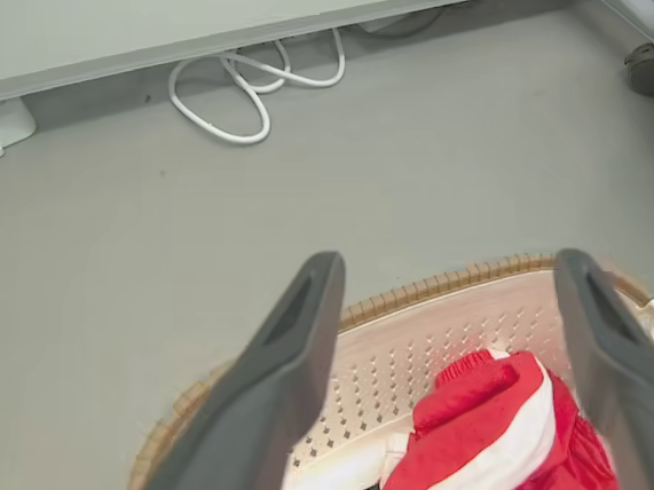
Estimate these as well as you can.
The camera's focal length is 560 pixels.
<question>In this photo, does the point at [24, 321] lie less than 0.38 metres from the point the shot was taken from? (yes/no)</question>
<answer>No.</answer>
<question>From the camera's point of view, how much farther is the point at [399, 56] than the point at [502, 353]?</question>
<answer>It's 0.296 metres farther away.</answer>
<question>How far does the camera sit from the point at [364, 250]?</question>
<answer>0.519 metres, roughly.</answer>
